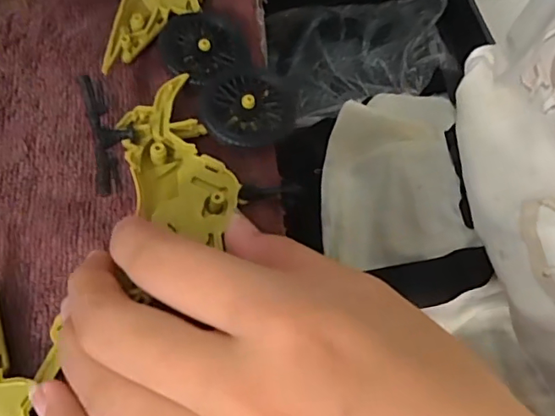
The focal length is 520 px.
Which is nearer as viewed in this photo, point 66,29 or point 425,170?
point 66,29

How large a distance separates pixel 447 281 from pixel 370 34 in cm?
86.6

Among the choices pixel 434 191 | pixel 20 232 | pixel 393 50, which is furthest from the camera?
pixel 393 50

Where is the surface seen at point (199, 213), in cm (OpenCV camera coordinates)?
(-2.9, 0.2, 19.0)

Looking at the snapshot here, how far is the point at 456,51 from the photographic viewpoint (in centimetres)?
102.7

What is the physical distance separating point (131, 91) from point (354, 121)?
0.19 meters

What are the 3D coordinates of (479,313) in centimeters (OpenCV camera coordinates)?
(10.6, 5.6, 28.2)

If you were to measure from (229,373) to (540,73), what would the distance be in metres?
0.20

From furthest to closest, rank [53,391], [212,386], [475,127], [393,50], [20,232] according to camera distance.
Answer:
1. [393,50]
2. [475,127]
3. [20,232]
4. [53,391]
5. [212,386]

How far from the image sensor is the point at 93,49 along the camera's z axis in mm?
227

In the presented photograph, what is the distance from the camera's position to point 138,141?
19.8 centimetres

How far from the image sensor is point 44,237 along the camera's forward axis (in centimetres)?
18.7

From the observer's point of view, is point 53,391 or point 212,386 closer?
point 212,386

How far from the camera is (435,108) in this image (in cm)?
37.0

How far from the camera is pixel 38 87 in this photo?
0.22 meters

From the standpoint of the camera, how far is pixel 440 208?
1.021 ft

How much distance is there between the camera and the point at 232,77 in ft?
0.70

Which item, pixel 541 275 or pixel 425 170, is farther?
pixel 425 170

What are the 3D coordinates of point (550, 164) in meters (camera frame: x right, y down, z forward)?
(0.129, -0.021, 0.255)

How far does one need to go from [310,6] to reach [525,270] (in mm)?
920

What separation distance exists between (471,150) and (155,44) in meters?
0.17

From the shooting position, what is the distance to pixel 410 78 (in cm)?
98.5

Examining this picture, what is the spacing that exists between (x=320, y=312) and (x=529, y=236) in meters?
0.14
